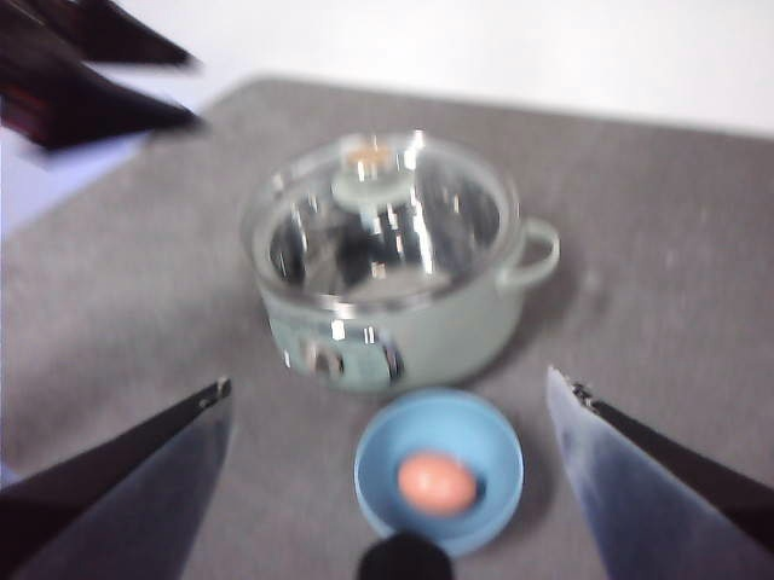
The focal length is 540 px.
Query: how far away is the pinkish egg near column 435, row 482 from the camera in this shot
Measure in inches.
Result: 15.6 in
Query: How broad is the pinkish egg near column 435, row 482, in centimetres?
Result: 5.9 cm
